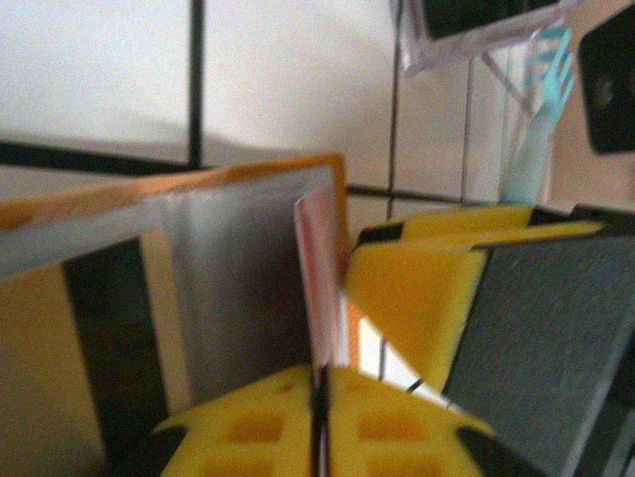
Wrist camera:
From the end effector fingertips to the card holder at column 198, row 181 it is 0.06 m.
